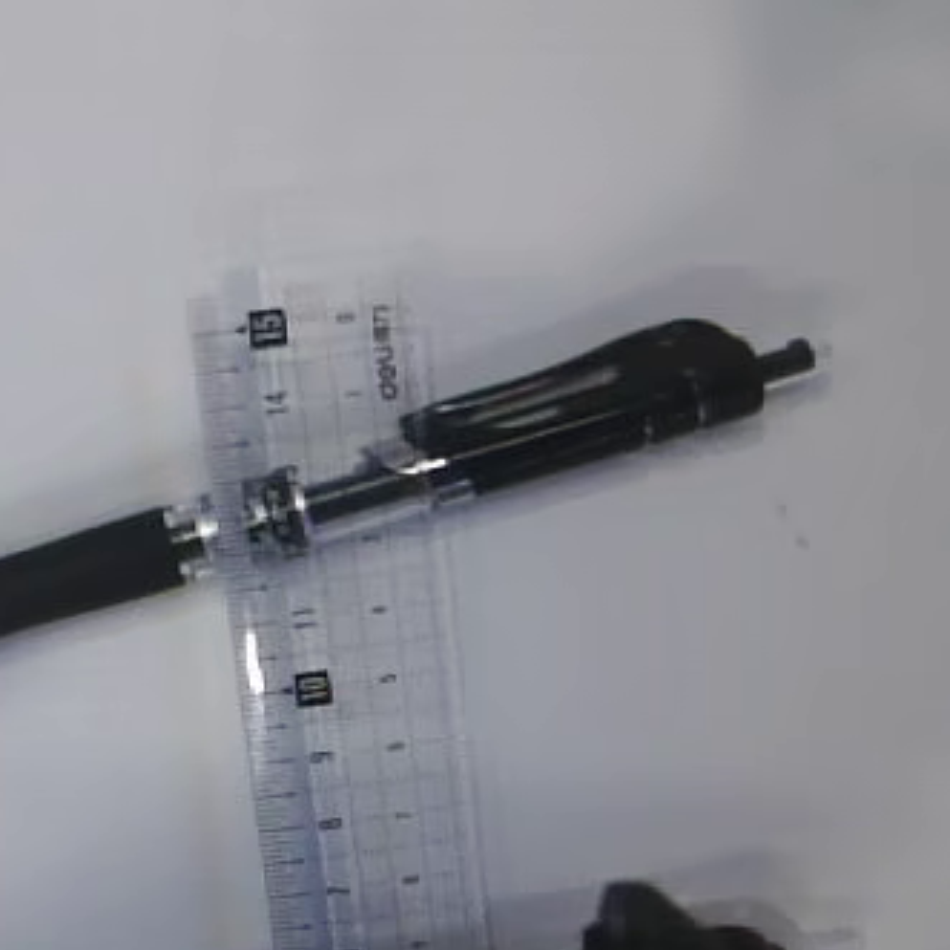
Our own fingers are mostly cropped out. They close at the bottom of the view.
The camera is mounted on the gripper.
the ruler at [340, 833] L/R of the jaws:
right
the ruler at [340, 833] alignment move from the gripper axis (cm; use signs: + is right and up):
[1, -4]
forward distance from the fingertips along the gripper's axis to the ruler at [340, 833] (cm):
8
